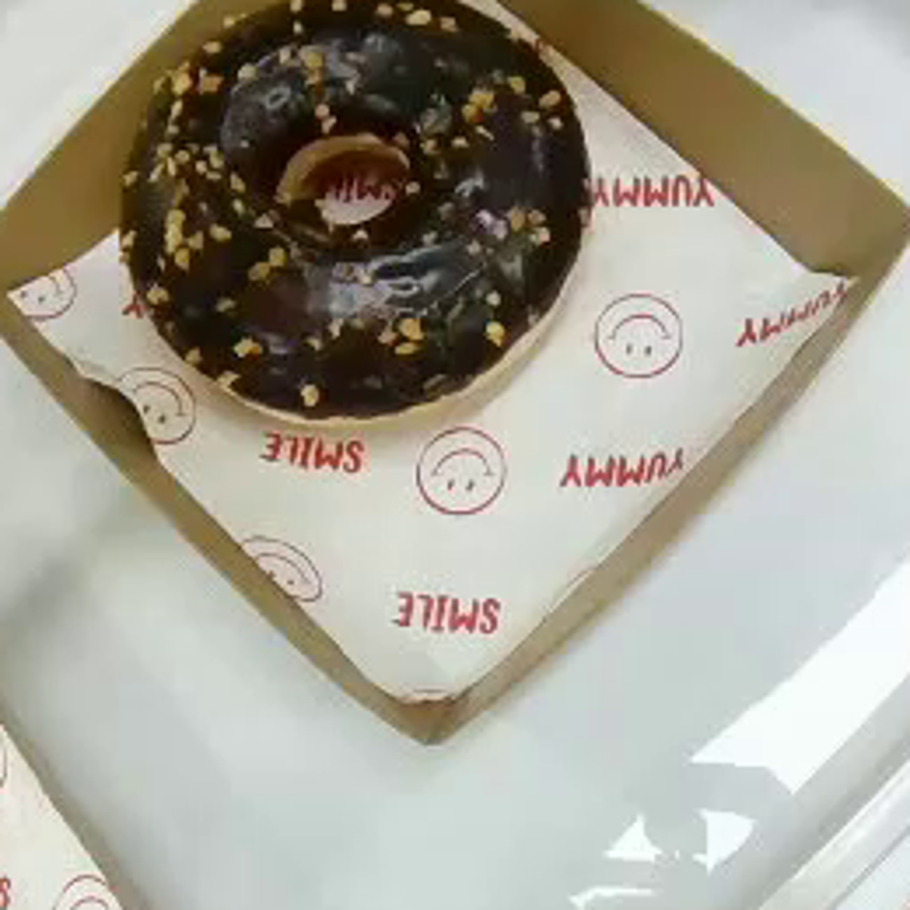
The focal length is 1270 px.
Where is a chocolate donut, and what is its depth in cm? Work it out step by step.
Pixel: (379, 316)
Endpoints: (124, 201), (586, 201)
Size in pixels = 586 - 124 = 462 px
Real size ~ 8.9 cm
Depth = focal length * real size / size in pixels = 1270 * 8.9 / 462 = 24.5 cm
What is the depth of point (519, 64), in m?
0.231
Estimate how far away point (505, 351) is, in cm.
23.2
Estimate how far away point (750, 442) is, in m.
0.240
